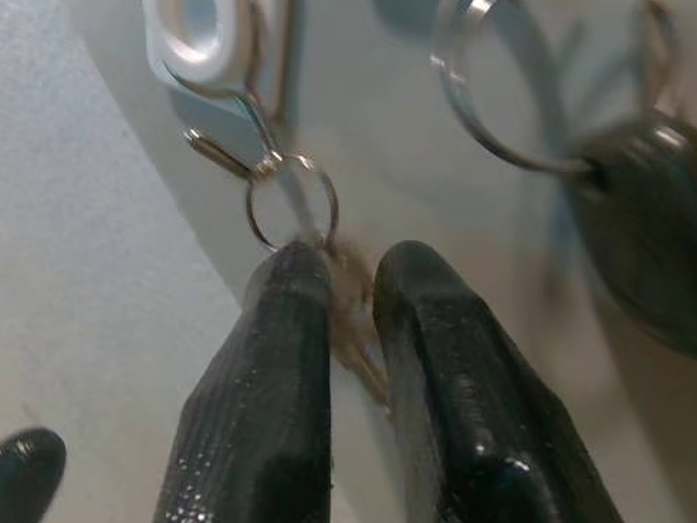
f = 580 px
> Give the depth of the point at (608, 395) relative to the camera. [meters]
0.102 meters.
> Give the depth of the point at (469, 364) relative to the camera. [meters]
0.068 meters.
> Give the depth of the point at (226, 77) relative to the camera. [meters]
0.119 meters.
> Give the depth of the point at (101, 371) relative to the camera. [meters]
0.257 meters.
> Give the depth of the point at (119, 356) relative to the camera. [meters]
0.237 meters.
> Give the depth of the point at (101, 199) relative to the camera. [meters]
0.199 meters.
